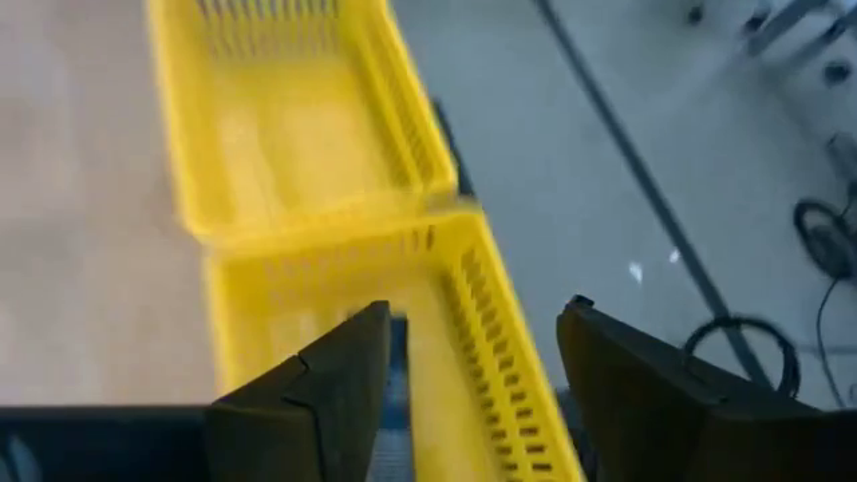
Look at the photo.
The yellow bin at (304, 134) is positioned to the gripper's left.
The gripper's remaining advance to be level with the yellow bin at (304, 134) is 6.5in.
For the jaws to point directly at the yellow bin at (304, 134), the camera frame direction is up.
